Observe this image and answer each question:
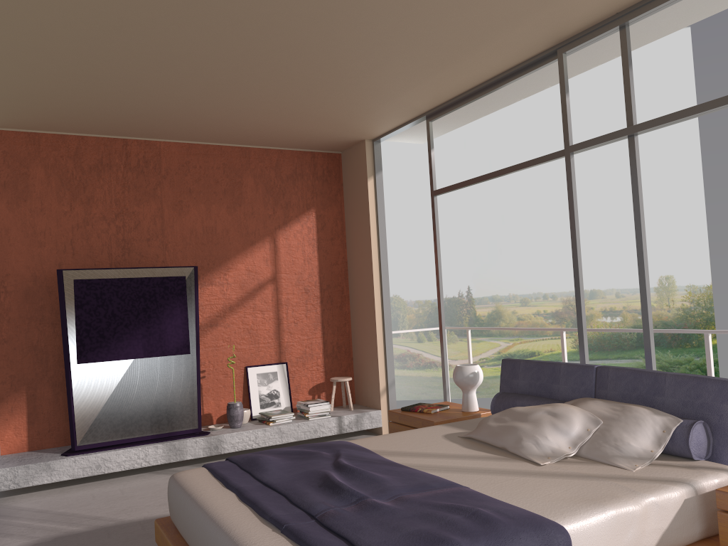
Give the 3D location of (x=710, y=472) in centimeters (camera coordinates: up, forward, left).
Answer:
(-89, 281, -155)

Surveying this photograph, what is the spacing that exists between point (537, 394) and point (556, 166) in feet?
65.9

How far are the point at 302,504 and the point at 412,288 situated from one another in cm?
2111

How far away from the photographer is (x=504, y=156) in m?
23.1

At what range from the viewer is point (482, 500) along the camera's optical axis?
257cm

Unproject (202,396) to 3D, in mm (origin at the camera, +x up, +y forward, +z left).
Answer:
(-1239, 6334, 1625)

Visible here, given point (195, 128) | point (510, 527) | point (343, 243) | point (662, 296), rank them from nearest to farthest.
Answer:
point (510, 527) < point (195, 128) < point (343, 243) < point (662, 296)

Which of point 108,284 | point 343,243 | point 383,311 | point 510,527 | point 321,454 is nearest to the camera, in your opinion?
point 510,527

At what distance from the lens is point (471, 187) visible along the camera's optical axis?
76.5 ft

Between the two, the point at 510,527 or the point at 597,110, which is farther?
the point at 597,110

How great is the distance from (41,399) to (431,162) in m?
4.15

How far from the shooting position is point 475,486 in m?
2.81

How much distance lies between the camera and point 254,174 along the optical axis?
6756 mm

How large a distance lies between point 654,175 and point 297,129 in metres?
19.3

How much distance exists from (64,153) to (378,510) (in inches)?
193

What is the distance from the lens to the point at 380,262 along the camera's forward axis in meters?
6.73

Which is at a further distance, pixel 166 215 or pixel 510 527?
pixel 166 215

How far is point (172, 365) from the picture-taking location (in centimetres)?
578

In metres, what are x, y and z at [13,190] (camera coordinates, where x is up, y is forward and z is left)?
(0.74, 5.66, 3.15)

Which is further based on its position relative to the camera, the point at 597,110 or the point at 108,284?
the point at 597,110

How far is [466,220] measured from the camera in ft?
76.5

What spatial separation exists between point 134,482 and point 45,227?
95.5 inches

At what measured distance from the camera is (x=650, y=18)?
413 cm
